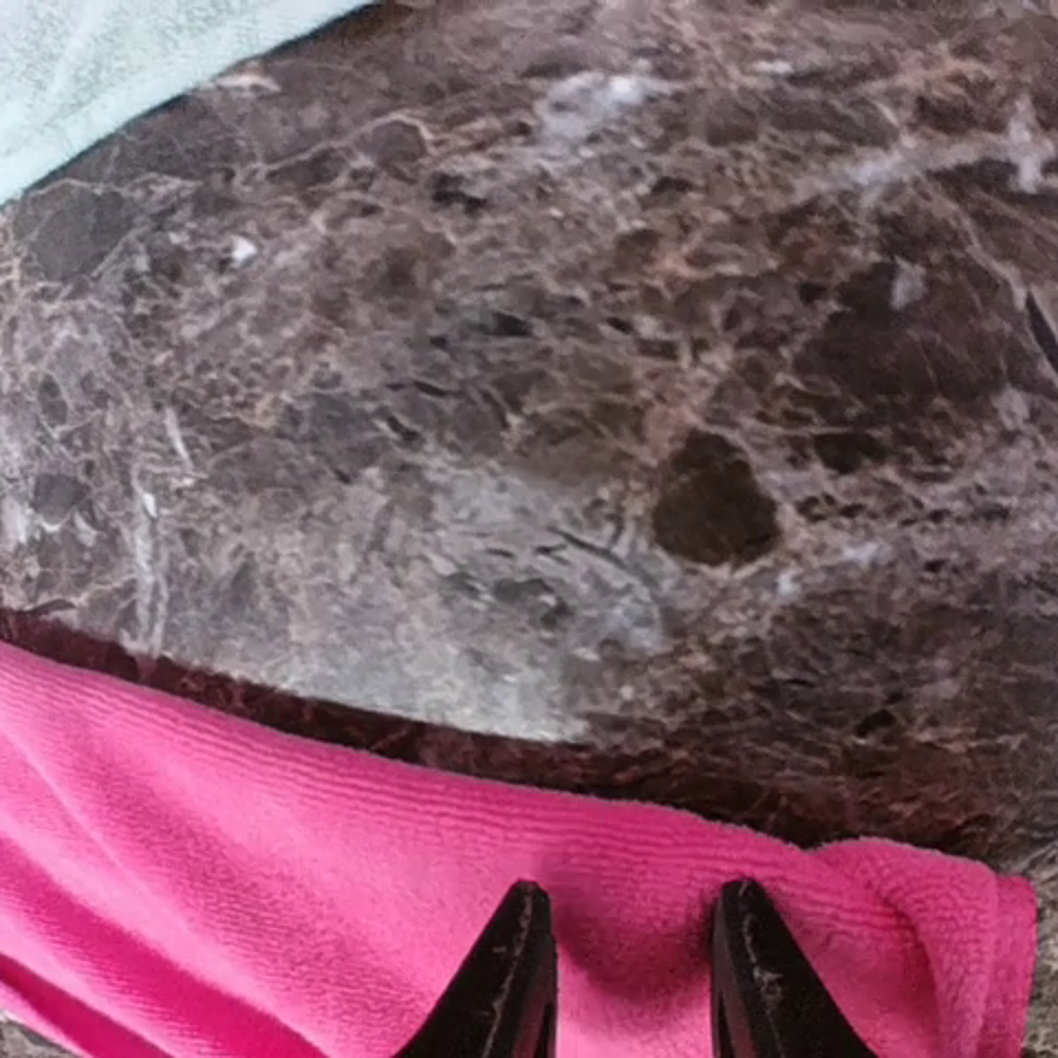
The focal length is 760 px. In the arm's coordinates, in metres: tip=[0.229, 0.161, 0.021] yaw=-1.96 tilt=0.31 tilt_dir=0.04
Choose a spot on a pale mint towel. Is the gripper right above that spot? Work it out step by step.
Pale mint towel: pixel (45, 76)
Going straight down, the gripper lands at: (632, 913)
Offset right in the picture ~ -0.111 m
Offset up in the picture ~ 0.136 m
Picture right, in the arm's axes = (cos(yaw), sin(yaw)) = (cos(-1.96), sin(-1.96)) = (-0.379, -0.925)
Picture up, in the arm's axes = (-sin(yaw), cos(yaw)) = (0.925, -0.379)
Move = offset right * picture right + offset up * picture up = -0.111 * (-0.379, -0.925) + 0.136 * (0.925, -0.379) = (0.168, 0.051) m
Target = tip + move = (0.229, 0.161) + (0.168, 0.051) = (0.397, 0.212) m
Distance to move = sqrt(0.168**2 + 0.051**2) = 0.176 m
Lined up (within 0.02 m)? 0.176 >= 0.02, so no
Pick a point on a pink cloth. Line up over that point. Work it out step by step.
Pink cloth: pixel (181, 880)
Going straight down, the gripper lands at: (632, 913)
Offset right in the picture ~ -0.079 m
Offset up in the picture ~ -0.010 m, ignoring height (the point only appears above the landing spot because of the viewpoint)
Picture right, in the arm's axes = (cos(yaw), sin(yaw)) = (cos(-1.96), sin(-1.96)) = (-0.379, -0.925)
Picture up, in the arm's axes = (-sin(yaw), cos(yaw)) = (0.925, -0.379)
Move = offset right * picture right + offset up * picture up = -0.079 * (-0.379, -0.925) + (-0.010) * (0.925, -0.379) = (0.021, 0.077) m
Target = tip + move = (0.229, 0.161) + (0.021, 0.077) = (0.250, 0.238) m
Distance to move = sqrt(0.021**2 + 0.077**2) = 0.080 m
Lined up to begin with (within 0.02 m)? 0.080 >= 0.02, so no
